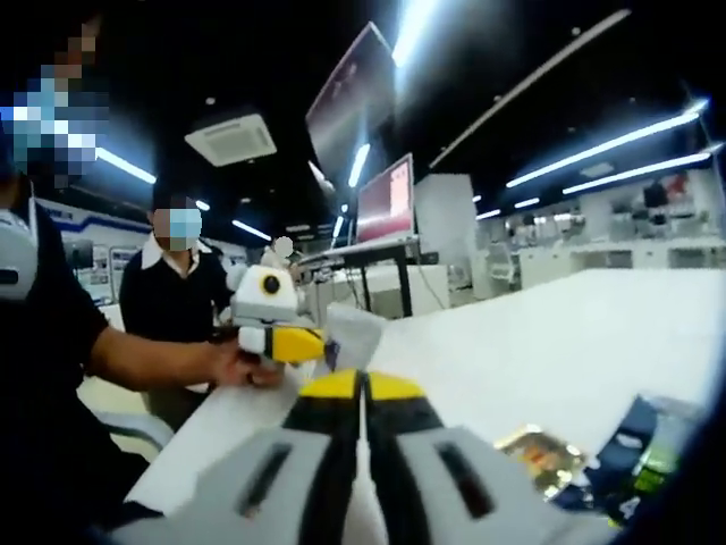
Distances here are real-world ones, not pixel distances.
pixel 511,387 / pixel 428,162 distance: 4.80 meters
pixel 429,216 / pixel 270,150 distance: 3.09 meters
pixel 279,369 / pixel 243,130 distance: 2.76 meters
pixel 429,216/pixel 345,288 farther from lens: Pixel 429,216
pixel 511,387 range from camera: 0.18 meters
